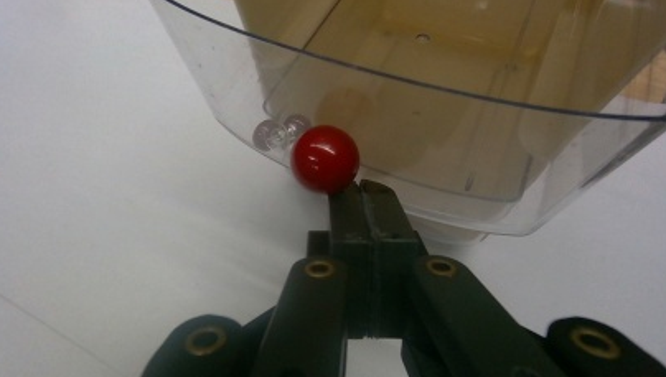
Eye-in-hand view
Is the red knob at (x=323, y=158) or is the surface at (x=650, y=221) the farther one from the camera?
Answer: Seen from the camera, of the red knob at (x=323, y=158) and the surface at (x=650, y=221) the further one is the surface at (x=650, y=221).
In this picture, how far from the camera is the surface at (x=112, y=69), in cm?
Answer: Looking through the camera, the surface at (x=112, y=69) is about 30.7 centimeters away.
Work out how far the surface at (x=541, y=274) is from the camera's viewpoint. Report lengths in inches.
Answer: In this image, the depth of the surface at (x=541, y=274) is roughly 8.3 inches.
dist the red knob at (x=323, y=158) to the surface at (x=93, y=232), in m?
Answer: The real-world distance between the red knob at (x=323, y=158) and the surface at (x=93, y=232) is approximately 0.211 meters.
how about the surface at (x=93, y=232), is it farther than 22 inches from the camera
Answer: no
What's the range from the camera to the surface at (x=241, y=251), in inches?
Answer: In camera coordinates, the surface at (x=241, y=251) has a depth of 8.9 inches.
